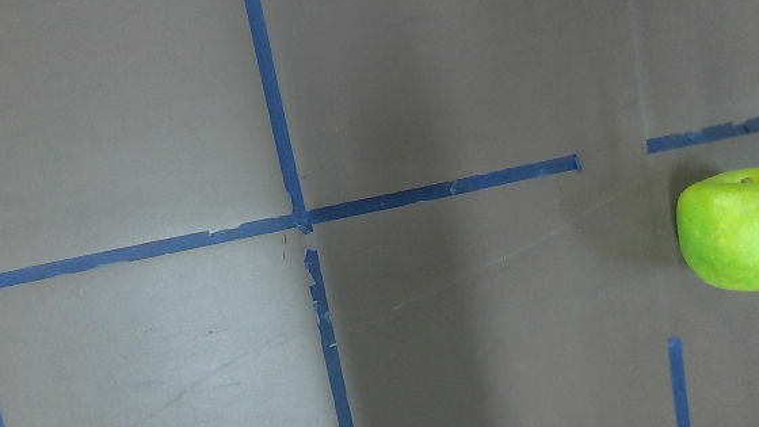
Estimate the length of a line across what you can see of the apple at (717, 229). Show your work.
True size ≈ 7.2 cm
Endpoints: (717, 175), (717, 286)
Size in the image = 286 − 175 = 111 px
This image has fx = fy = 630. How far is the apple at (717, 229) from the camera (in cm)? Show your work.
Distance = focal length × true size / size in the image = 630 × 7.2 / 111 = 40.9 cm
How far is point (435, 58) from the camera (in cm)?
40.9
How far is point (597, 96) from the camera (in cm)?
41.6
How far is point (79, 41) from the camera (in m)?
0.40
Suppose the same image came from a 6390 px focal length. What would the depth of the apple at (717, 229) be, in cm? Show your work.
Distance = focal length × true size / size in the image = 6390 × 7.2 / 111 = 414.5 cm
